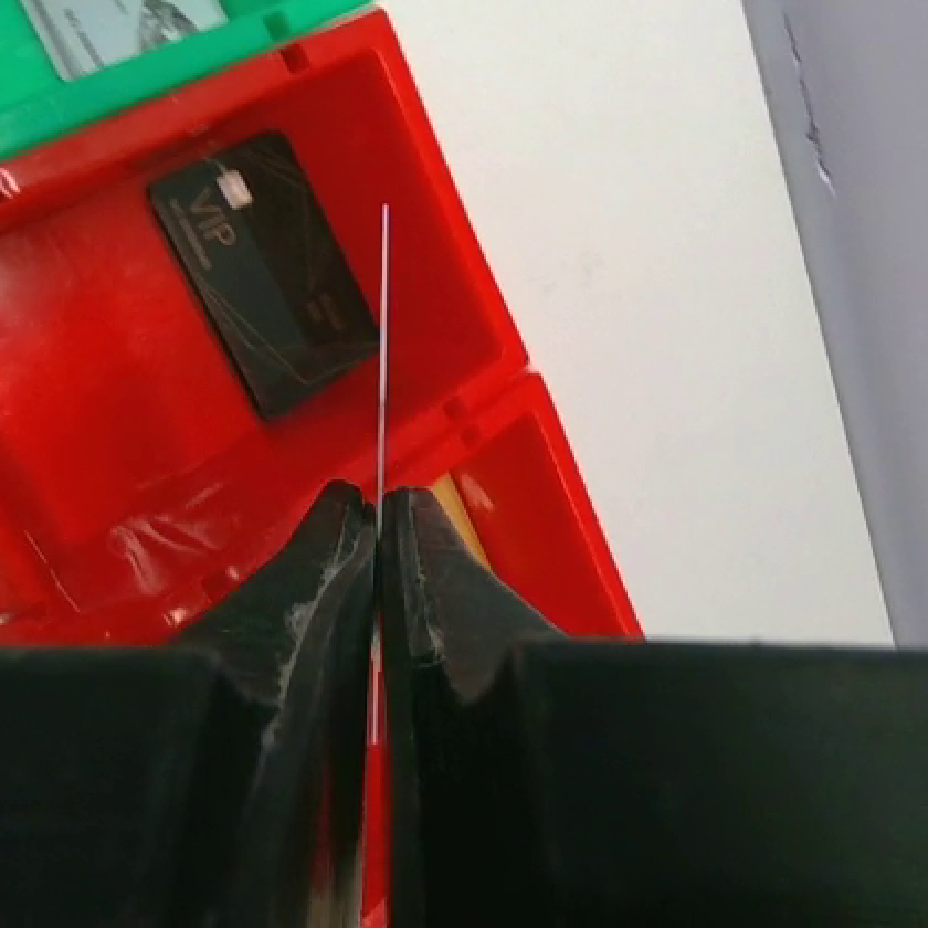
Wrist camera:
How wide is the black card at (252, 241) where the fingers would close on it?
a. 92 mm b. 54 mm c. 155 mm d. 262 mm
b. 54 mm

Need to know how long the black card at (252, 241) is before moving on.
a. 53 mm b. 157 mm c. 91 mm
c. 91 mm

